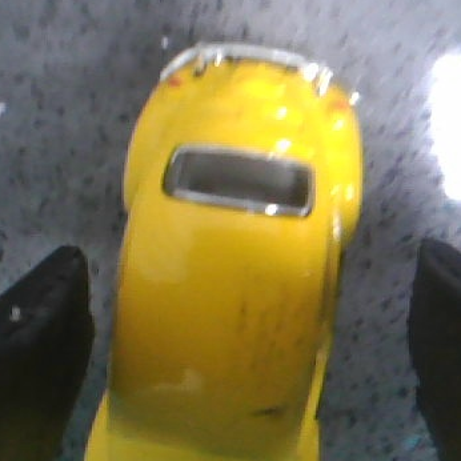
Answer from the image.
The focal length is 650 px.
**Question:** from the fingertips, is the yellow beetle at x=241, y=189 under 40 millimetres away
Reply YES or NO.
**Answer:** YES

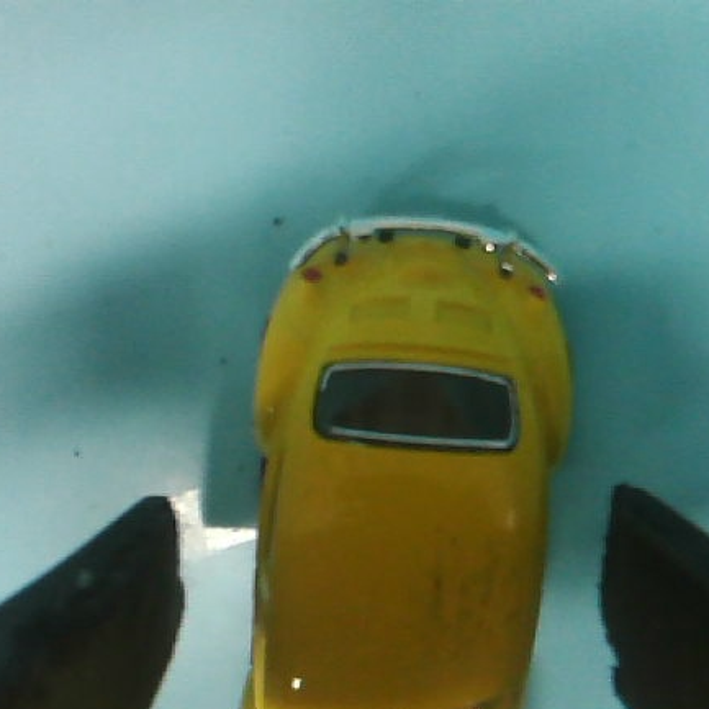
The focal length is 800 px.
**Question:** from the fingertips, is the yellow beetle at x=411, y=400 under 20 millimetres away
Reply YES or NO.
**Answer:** NO

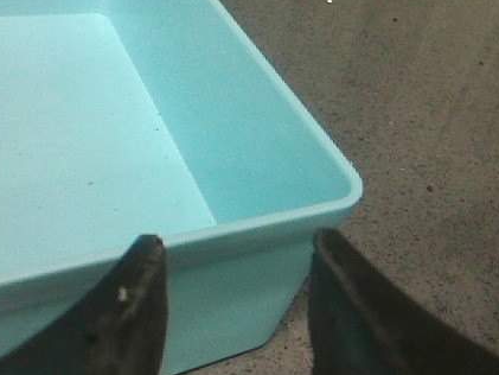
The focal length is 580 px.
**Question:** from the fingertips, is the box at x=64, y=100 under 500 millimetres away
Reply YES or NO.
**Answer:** YES

